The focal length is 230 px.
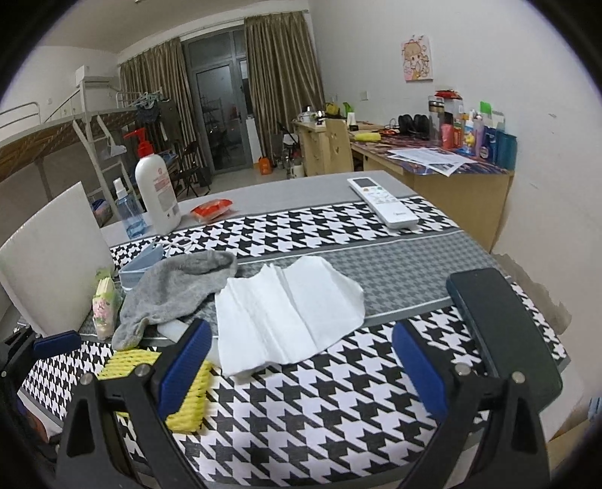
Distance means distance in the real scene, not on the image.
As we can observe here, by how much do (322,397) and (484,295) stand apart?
168mm

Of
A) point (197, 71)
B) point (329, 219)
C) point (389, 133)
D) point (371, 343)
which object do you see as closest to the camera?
point (371, 343)

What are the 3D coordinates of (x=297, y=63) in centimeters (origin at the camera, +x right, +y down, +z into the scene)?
(-6.0, -290.9, 256.7)

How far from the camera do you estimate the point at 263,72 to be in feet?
8.519

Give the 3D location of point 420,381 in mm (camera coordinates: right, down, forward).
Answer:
(47, 50, 73)

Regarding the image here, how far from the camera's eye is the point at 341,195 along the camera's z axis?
1.299 ft

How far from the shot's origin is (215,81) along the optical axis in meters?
2.686

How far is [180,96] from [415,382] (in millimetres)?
4030

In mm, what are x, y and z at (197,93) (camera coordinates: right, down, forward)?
(-1653, -2597, 2712)

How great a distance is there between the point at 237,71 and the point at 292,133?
1.468 metres

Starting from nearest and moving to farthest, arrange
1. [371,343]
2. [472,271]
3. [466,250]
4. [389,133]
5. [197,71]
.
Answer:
[371,343] → [472,271] → [466,250] → [389,133] → [197,71]

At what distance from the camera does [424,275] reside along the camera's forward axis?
21.2 centimetres

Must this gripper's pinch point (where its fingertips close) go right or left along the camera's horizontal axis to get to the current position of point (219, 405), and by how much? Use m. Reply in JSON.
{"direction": "left", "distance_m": 0.059}

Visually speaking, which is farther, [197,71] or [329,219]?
[197,71]

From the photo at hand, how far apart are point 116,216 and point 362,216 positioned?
2.146m

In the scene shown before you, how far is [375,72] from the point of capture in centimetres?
132.7

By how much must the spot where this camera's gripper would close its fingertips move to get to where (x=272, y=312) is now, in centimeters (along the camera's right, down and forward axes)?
(-2.6, 1.2, 6.5)

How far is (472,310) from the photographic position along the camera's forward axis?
0.152 m

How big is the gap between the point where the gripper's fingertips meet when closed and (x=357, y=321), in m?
0.070

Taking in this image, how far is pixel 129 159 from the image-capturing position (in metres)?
2.758

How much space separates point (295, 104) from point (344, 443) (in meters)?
3.752

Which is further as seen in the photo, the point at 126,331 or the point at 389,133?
the point at 389,133

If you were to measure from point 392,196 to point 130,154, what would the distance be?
13.609ft

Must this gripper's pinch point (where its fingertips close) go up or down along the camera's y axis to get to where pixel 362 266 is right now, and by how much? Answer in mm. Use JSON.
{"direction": "up", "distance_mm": 26}

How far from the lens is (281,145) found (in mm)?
2967

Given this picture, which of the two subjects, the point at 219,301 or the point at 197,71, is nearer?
the point at 219,301

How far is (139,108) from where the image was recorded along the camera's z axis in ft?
5.959
